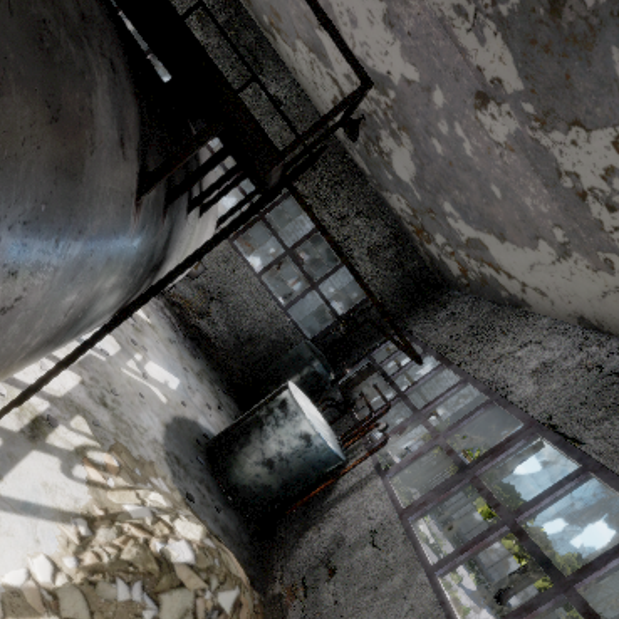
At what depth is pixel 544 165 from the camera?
7.24m

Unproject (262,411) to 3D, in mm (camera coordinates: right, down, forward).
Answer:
(-962, 2054, 10405)

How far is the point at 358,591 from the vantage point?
7.12 m

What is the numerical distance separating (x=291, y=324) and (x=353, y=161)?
5089mm

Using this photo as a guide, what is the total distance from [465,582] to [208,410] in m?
32.9

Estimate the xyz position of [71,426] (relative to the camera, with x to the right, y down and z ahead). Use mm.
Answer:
(-3208, 1587, 6851)

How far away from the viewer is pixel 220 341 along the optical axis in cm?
1652

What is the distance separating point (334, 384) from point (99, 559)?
34.5 ft

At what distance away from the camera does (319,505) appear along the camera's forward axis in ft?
32.3

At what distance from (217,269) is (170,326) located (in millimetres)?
2556

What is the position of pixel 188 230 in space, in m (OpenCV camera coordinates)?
(-1.49, -0.93, 6.51)

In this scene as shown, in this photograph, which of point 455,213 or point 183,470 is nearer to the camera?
point 183,470

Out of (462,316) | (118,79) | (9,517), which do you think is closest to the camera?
(118,79)

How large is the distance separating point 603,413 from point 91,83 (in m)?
7.20

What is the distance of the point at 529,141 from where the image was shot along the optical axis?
7.19m

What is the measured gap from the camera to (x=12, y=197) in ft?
6.13

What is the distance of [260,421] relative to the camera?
33.6 feet

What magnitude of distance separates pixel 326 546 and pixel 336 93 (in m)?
10.0

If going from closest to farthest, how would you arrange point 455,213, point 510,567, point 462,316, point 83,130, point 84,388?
point 83,130 < point 84,388 < point 455,213 < point 462,316 < point 510,567

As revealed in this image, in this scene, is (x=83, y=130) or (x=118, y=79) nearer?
(x=83, y=130)

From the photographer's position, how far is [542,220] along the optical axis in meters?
8.27

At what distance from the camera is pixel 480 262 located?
1209 cm
